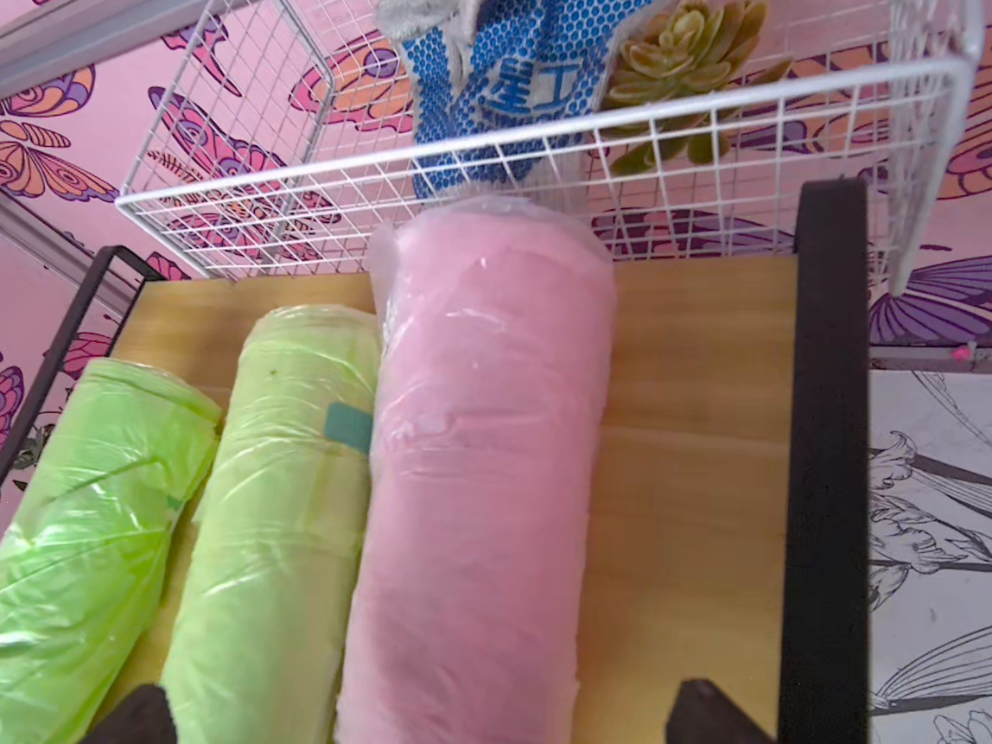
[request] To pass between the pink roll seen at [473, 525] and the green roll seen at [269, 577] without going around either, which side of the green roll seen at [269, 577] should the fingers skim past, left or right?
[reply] right
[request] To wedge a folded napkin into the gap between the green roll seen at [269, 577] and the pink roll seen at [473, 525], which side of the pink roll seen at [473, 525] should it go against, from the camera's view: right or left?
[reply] left
